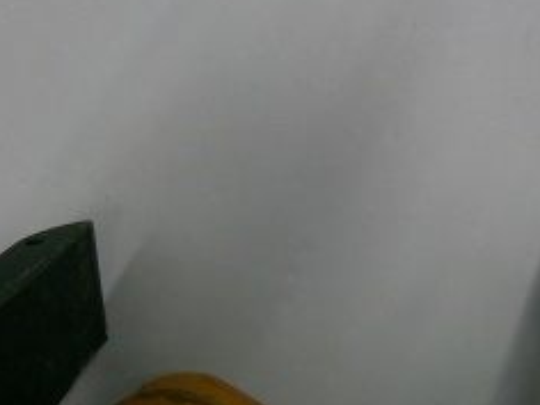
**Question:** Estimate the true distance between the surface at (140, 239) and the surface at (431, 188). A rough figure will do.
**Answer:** 6 centimetres.

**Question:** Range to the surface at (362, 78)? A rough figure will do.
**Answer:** 11 centimetres.

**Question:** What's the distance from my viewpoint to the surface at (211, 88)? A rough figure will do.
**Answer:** 11 centimetres.

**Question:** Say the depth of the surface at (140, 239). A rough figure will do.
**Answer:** 10 centimetres.

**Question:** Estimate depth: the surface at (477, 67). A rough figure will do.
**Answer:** 11 centimetres.

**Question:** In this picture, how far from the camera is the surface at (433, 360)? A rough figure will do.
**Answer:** 9 centimetres.

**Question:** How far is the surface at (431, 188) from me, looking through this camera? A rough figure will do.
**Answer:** 10 centimetres.

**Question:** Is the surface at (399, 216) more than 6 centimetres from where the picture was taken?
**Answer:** Yes.

